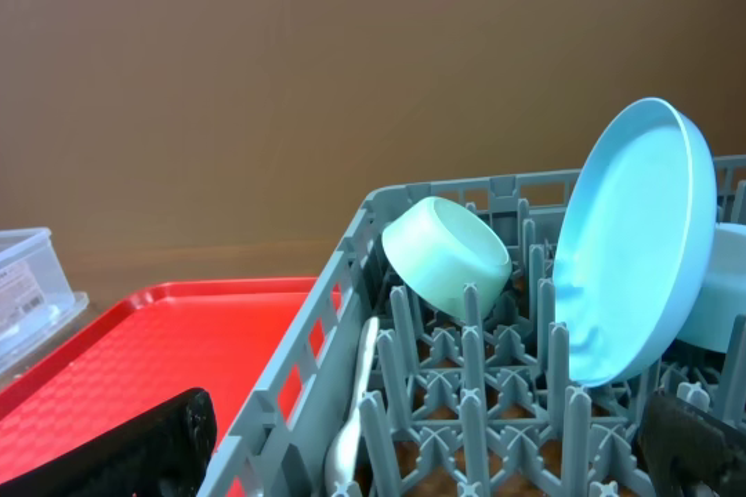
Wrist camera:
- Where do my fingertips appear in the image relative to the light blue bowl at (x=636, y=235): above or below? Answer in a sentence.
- The fingertips appear below the light blue bowl at (x=636, y=235) in the image.
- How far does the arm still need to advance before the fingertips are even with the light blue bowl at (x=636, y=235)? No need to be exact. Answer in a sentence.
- The forward distance from the fingertips along the gripper's axis to the light blue bowl at (x=636, y=235) is 20cm.
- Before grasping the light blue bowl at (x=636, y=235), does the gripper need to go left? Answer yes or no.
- no
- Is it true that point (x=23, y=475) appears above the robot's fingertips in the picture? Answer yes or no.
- No.
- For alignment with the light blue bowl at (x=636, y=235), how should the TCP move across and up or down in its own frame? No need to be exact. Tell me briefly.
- It's 14cm to the right and 5cm down.
